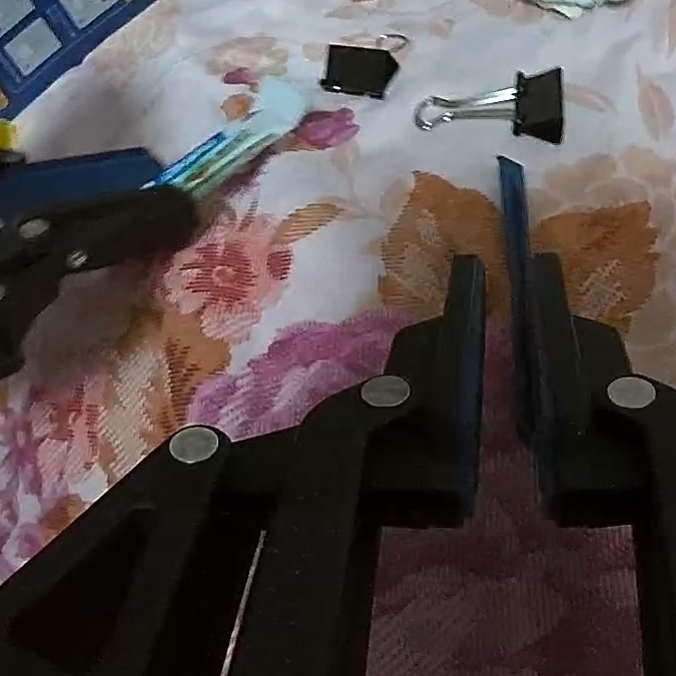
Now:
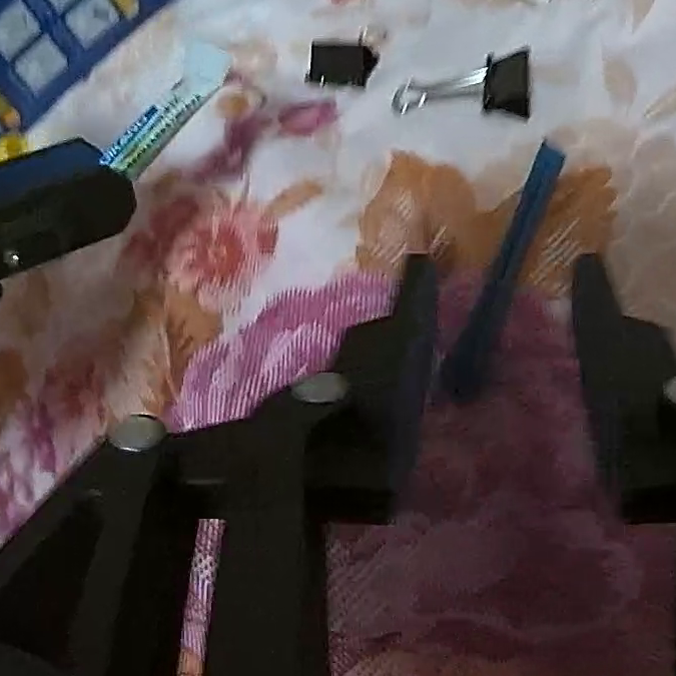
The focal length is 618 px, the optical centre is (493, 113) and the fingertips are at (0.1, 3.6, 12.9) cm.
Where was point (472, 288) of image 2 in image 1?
[510, 334]
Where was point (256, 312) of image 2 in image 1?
[267, 344]
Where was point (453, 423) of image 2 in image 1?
[498, 475]
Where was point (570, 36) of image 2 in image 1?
[603, 57]
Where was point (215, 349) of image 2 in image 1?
[223, 381]
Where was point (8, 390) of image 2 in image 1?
out of view
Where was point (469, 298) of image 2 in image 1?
[508, 345]
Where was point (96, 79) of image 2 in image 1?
[92, 66]
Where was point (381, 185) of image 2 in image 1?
[403, 210]
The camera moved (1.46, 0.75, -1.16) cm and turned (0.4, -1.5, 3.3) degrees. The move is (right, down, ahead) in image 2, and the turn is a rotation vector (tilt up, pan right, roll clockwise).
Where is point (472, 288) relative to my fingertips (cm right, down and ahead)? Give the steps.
In image 1: (510, 334)
Lens distortion: small
Corrected for the turn = (510, 334) rotated by (-0.4, 1.5, -3.3) degrees = (539, 337)
Shift in x = 539 − 472 = 67 px
Pixels from centre = 539 − 493 = 46 px
Depth = (focal length × move right − pixels from centre × move ahead) / shift = (618 × 1.46 − 46 × (-1.16)) / 67 = (902.28 − (-53.36)) / 67 = 955.64 / 67 = 14.3 cm
Right of the camera ≈ -0.5 cm
Down from the camera ≈ 4.2 cm
Offset = (right, down, depth) − fingertips = (-0.5, 4.2, 14.3) − (0.1, 3.6, 12.9) = (-0.6, 0.6, 1.4) cm
Between the fingers? maybe
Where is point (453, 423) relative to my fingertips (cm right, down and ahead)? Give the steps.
In image 1: (498, 475)
Lens distortion: too large to triangulate
Depth by eye ≈ 11.9 cm
Right of the camera ≈ -0.9 cm
Down from the camera ≈ 6.6 cm
Offset = (right, down, depth) − fingertips = (-0.9, 6.6, 11.9) − (0.1, 3.6, 12.9) = (-1.0, 3.0, -1.0) cm
Between the fingers? no
